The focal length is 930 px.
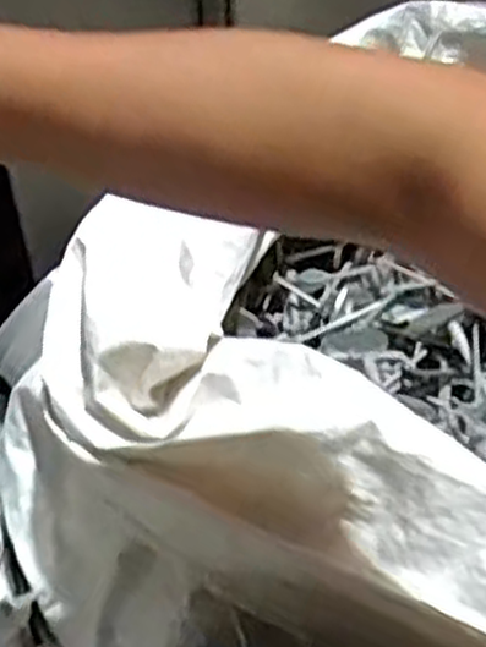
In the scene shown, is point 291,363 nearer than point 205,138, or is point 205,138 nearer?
point 205,138

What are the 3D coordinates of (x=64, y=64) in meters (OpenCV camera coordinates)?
(-0.065, -0.093, 0.326)

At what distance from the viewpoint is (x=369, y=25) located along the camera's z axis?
688 mm

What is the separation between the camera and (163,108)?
32.2 centimetres

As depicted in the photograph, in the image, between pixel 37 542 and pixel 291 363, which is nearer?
pixel 291 363

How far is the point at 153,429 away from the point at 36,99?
0.973 ft

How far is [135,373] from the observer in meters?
0.56

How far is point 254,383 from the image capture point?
56.4 cm

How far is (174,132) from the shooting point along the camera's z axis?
325mm

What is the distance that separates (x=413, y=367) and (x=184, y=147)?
0.41 metres

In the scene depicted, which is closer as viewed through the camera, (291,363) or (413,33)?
(291,363)

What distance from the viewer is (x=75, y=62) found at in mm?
325

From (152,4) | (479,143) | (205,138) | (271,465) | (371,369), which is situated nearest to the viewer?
(479,143)

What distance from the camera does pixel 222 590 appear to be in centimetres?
57.2

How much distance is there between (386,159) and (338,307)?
17.11 inches

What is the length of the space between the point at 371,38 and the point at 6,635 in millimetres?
510

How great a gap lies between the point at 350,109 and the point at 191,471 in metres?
0.30

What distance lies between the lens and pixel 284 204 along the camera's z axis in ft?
1.12

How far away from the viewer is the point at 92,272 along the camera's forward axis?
0.60 metres

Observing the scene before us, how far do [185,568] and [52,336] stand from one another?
0.17 m

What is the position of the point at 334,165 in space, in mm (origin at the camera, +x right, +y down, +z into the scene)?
(31, -54, 315)

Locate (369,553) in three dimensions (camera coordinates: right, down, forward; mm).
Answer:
(70, 127, 538)

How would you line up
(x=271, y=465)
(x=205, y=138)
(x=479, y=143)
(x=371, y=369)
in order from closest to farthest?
(x=479, y=143) → (x=205, y=138) → (x=271, y=465) → (x=371, y=369)
